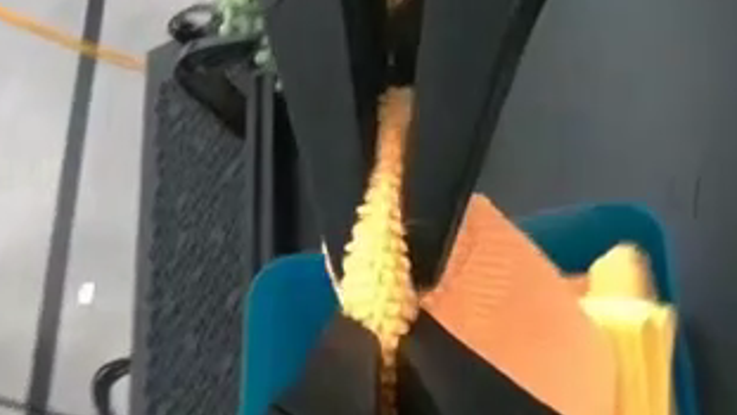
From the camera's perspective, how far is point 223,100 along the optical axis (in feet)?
1.704

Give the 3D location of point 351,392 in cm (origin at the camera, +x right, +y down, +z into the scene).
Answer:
(-0.2, 1.9, 7.8)

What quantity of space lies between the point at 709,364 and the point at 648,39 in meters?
0.165

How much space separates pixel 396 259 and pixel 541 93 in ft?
1.071

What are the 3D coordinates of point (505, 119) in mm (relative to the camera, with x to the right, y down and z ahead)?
(72, -47, 414)

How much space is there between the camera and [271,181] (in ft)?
1.481

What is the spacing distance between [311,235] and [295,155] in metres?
0.057

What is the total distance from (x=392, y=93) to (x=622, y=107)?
0.303m

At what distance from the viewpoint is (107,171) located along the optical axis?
188.9cm

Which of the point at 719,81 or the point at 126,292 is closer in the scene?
the point at 719,81

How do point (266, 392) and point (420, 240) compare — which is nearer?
point (420, 240)

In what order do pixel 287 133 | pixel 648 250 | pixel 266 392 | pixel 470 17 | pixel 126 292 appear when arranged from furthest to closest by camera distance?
pixel 126 292 > pixel 287 133 > pixel 266 392 > pixel 648 250 > pixel 470 17

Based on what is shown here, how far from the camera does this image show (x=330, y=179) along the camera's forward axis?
10.7cm

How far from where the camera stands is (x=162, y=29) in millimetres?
2029

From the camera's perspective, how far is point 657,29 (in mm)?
395

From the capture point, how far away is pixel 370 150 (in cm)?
10.6

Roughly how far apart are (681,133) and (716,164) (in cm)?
2.3

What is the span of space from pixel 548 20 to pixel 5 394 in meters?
1.714

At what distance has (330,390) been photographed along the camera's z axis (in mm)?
78

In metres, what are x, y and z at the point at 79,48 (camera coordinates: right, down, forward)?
(-0.832, -0.456, 2.144)

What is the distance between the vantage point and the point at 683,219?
1.158 feet

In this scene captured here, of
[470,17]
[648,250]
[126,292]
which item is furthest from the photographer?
[126,292]

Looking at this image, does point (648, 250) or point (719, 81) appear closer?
point (648, 250)
